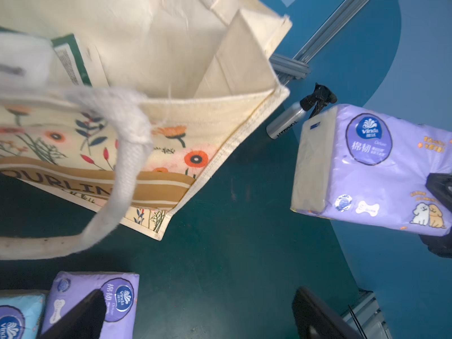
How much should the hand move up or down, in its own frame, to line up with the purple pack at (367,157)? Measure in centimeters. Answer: The gripper should go 2.3 cm up.
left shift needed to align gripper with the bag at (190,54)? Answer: Yes.
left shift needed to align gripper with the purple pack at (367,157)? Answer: No.
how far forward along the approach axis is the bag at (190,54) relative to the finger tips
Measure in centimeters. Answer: The bag at (190,54): 19.2 cm.
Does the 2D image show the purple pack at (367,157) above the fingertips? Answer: Yes.
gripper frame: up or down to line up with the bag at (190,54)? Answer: Go up.
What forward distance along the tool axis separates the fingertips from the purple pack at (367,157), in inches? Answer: 4.1 in from the fingertips.
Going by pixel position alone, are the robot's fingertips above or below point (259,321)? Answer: The robot's fingertips appear above point (259,321) in the picture.
